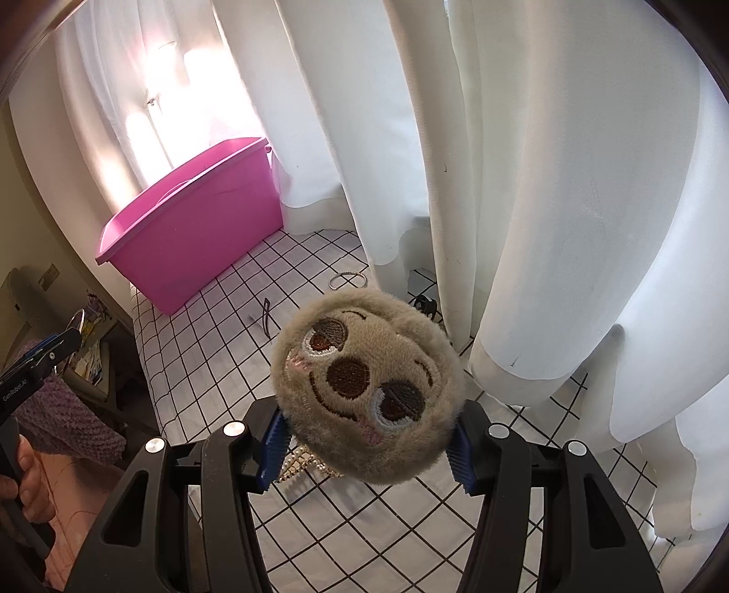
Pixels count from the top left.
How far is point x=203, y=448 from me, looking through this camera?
approximately 6.6cm
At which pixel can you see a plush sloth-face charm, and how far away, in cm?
x=366, y=388, 8.4cm
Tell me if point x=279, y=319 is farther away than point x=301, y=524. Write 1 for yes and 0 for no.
1
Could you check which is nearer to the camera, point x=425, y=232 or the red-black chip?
red-black chip not found
